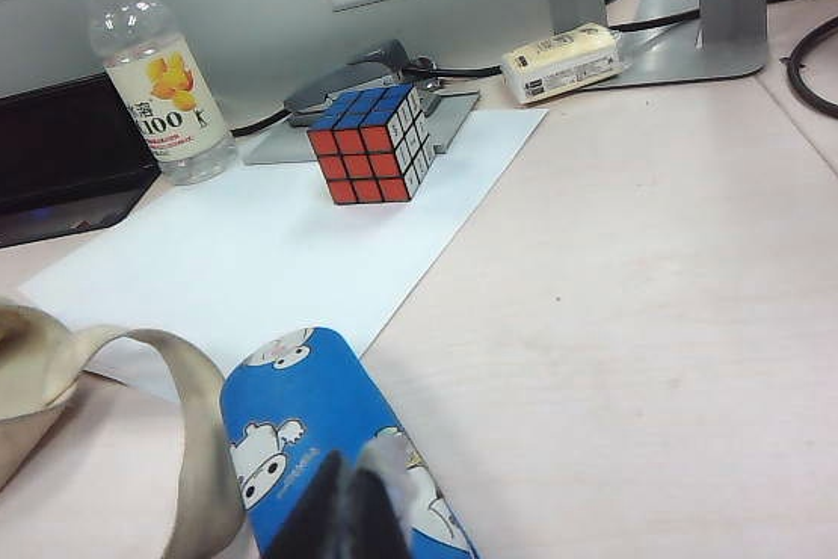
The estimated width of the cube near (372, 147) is 7.8 cm.
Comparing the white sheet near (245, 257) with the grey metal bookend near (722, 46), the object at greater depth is the grey metal bookend.
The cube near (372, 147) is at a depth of 42.7 cm.
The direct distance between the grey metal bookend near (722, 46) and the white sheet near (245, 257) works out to 37.3 cm.
